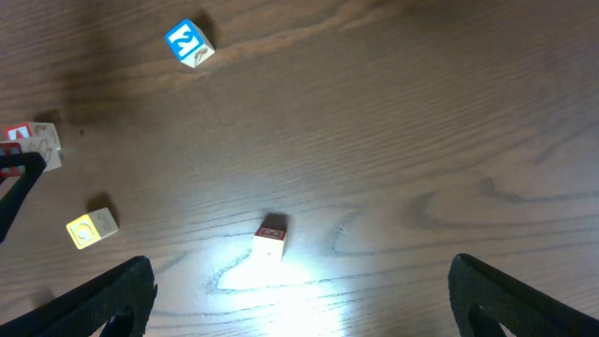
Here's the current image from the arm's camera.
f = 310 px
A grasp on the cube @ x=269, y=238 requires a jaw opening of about 1.2 inches.
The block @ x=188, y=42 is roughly 1.3 inches across.
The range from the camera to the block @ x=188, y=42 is 11.1 inches.
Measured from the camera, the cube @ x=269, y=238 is 11.7 inches away.
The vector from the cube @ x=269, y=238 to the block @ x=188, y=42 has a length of 7.9 inches.
